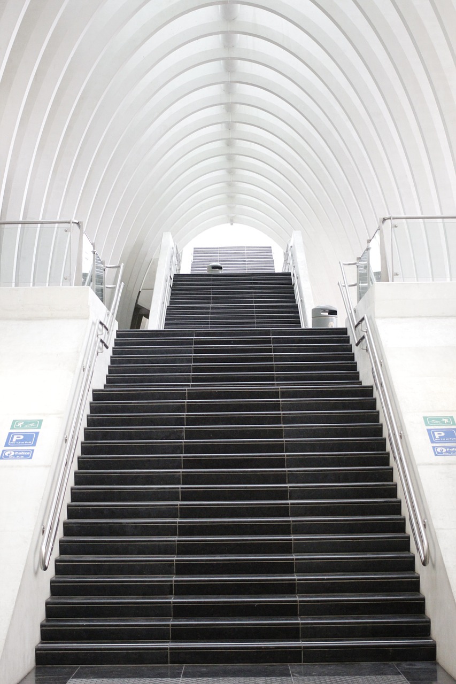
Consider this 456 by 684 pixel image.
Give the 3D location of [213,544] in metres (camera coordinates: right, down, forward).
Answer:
(-0.15, 2.05, 6.88)

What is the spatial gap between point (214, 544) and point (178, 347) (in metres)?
4.53

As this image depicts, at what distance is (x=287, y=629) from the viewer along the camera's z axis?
5.99 meters

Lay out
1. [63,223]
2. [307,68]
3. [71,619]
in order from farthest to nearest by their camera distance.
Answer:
[307,68] → [63,223] → [71,619]

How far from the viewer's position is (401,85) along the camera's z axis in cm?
1741

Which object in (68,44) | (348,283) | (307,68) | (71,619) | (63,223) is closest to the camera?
(71,619)

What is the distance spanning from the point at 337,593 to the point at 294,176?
25.6 meters

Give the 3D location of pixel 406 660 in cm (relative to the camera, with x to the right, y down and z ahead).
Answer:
(150, 268, 573)

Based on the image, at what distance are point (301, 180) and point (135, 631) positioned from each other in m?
25.9

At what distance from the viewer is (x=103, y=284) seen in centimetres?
1045

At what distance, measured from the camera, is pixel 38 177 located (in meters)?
17.1

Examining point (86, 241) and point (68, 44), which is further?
point (68, 44)

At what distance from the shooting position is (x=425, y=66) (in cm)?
1477

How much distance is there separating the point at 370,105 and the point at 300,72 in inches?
172

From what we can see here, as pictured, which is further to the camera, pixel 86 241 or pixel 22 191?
pixel 22 191

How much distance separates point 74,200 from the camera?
19922 mm

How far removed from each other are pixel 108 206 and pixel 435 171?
453 inches

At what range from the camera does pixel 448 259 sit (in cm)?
915

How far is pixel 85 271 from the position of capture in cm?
962

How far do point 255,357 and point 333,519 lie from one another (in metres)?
3.90

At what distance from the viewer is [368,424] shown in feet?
27.8

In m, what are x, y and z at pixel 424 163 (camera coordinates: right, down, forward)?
(5.17, -4.69, 17.89)

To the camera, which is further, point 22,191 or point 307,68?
point 307,68
